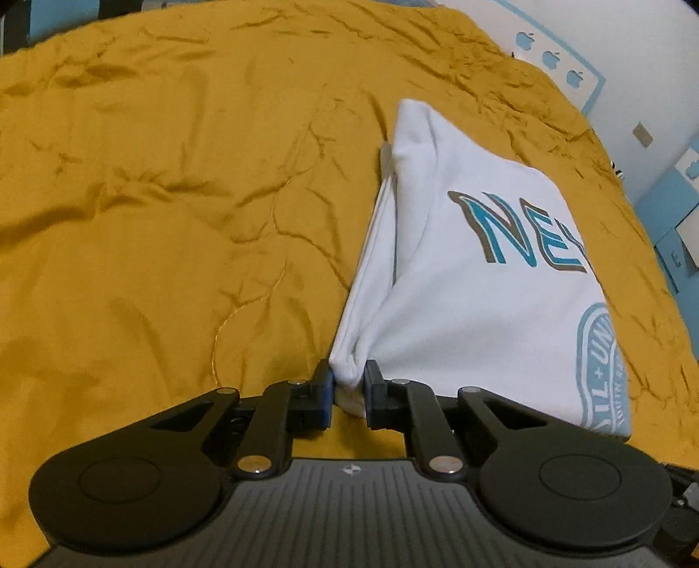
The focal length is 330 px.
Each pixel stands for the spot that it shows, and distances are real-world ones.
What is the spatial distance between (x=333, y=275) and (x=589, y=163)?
1149mm

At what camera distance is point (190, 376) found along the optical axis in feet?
0.392

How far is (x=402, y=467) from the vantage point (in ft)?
0.197

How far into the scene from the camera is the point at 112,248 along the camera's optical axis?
5.30 inches

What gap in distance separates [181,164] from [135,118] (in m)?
0.088

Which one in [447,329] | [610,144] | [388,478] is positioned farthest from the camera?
[610,144]

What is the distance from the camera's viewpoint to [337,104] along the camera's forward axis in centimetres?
31.9

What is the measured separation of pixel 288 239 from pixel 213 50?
35.4 cm

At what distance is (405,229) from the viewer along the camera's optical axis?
182 mm

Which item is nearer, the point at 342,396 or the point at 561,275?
the point at 342,396

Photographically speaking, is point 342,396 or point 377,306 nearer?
point 342,396

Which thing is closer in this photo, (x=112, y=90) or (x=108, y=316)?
(x=108, y=316)

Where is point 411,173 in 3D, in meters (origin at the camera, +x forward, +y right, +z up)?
(0.206, 0.042, 0.081)

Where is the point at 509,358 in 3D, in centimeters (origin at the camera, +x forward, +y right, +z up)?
(15.9, 8.7, -3.6)

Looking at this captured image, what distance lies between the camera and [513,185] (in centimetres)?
25.8

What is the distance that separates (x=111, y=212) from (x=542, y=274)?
284 mm

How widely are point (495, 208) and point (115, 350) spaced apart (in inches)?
10.11

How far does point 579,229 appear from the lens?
0.406 meters

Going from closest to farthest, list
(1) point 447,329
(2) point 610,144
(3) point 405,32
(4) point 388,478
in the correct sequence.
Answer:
1. (4) point 388,478
2. (1) point 447,329
3. (3) point 405,32
4. (2) point 610,144

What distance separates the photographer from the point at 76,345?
102 millimetres

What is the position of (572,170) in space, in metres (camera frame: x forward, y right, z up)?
(0.645, 0.570, 0.314)

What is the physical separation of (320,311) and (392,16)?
1.148 meters

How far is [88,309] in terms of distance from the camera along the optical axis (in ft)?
0.370
